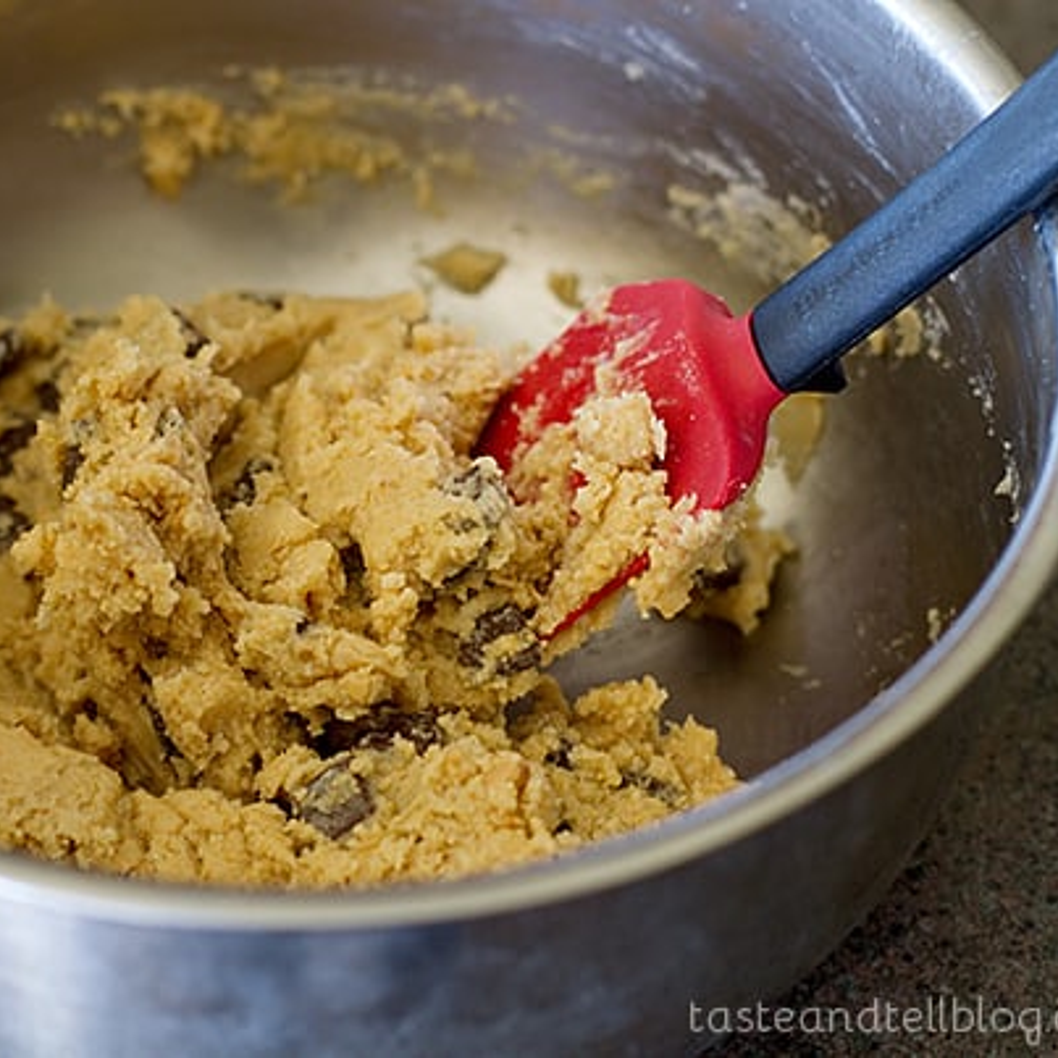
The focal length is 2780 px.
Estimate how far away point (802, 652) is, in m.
0.487
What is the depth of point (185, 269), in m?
0.538
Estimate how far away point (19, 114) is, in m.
0.516
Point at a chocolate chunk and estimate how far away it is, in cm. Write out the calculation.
Location: (376, 731)
Edge pixels: (313, 739), (437, 725)
Span in the image = √((437 − 313)² + (739 − 725)²) = 125 px
Real span ≈ 2.0 cm
Depth = focal length × real span / span in the image = 2780 × 2.0 / 125 = 44.5 cm
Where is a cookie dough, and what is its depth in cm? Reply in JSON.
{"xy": [227, 602], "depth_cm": 44.8}
